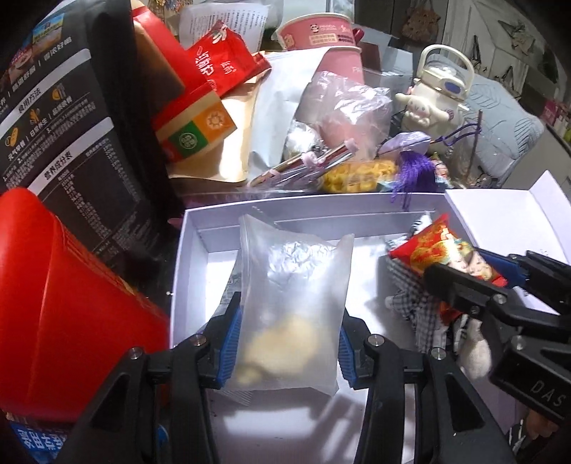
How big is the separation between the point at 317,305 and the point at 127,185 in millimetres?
135

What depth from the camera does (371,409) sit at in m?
0.05

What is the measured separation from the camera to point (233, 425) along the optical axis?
110 mm

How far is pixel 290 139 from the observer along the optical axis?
15.9 cm

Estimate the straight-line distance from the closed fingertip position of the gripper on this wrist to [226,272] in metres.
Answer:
0.06

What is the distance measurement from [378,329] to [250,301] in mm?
115

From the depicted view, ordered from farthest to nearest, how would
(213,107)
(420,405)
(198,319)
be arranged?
(198,319), (213,107), (420,405)

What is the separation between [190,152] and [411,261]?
15.6cm

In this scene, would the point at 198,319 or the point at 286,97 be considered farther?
the point at 286,97

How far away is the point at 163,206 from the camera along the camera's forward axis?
0.15 m

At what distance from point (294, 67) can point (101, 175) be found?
0.18 metres

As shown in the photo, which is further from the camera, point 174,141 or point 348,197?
point 348,197

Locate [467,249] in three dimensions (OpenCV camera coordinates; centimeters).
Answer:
(10.2, 0.5, 9.0)

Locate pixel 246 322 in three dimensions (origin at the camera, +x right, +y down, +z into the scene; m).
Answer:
(-0.016, 0.034, 0.086)

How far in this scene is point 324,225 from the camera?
171 millimetres

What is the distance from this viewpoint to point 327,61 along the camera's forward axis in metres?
0.15

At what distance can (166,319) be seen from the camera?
0.440ft

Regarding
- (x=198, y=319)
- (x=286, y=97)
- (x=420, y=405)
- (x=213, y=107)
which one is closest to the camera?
(x=420, y=405)

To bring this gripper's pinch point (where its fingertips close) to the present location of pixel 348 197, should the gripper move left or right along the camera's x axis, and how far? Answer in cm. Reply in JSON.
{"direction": "right", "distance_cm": 4.6}

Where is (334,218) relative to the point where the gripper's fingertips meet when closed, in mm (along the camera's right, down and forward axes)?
(38, -52, 34)

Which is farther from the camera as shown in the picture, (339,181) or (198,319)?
(339,181)

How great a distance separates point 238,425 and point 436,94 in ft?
1.44

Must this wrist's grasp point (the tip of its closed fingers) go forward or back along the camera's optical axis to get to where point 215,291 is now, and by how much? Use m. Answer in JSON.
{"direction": "forward", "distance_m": 0.034}

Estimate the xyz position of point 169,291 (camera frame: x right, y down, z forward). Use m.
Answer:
(-0.098, 0.043, 0.166)

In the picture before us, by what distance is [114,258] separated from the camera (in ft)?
0.40

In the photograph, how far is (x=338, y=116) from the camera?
0.13m

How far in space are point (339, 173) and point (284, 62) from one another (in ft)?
0.41
